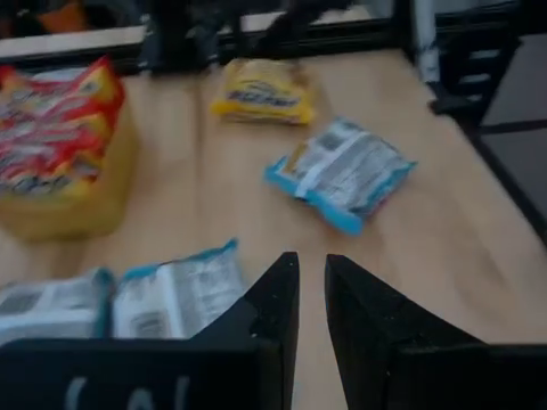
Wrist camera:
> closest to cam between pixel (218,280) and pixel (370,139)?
Pixel (218,280)
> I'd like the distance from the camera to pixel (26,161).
32.4 cm
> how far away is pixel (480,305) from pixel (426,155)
21.3 cm
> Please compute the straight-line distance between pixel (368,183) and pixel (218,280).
18.9 cm
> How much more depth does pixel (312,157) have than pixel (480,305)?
6.8 cm
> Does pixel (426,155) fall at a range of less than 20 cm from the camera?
No
